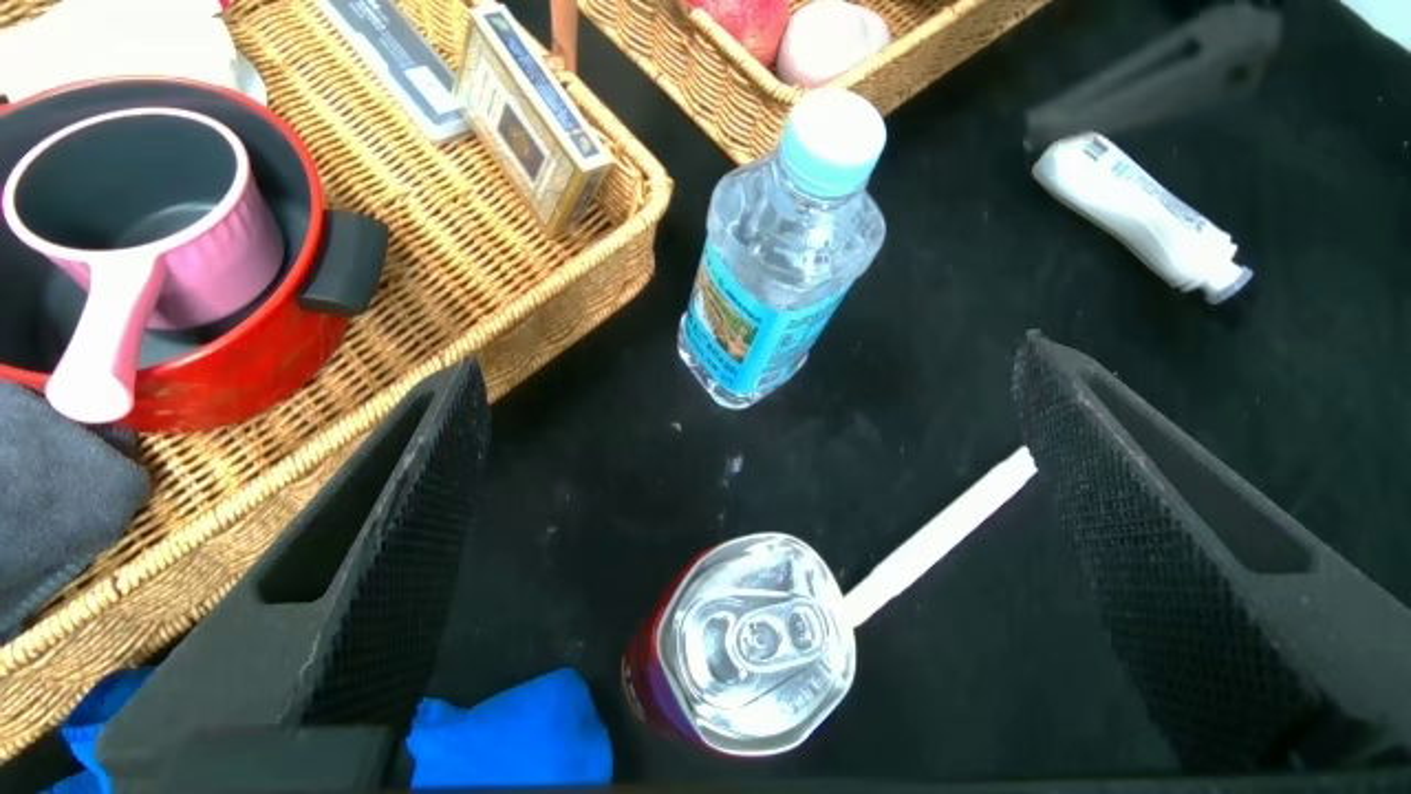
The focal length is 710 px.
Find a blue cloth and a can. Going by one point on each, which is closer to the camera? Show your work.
Blue cloth: pixel (525, 739), depth ≈ 25.6 cm
Can: pixel (741, 651), depth ≈ 18.0 cm
Comparison: 18.0 < 25.6
Closer to the camera: can
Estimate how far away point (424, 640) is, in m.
0.095
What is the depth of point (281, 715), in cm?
6.4
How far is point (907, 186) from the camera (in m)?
0.448
